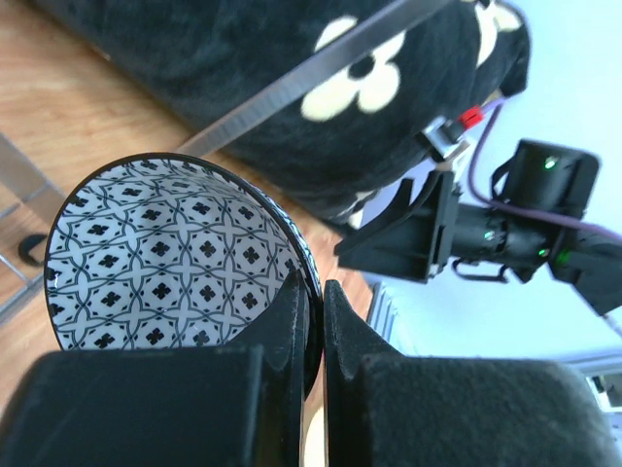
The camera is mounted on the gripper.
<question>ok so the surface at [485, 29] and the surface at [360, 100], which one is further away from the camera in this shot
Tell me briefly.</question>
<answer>I think the surface at [485, 29].</answer>
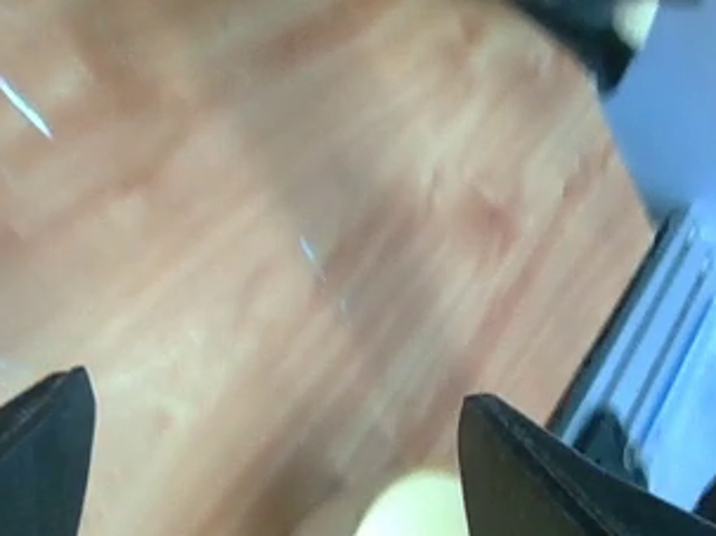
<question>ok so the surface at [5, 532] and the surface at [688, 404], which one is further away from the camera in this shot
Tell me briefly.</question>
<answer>I think the surface at [688, 404].</answer>
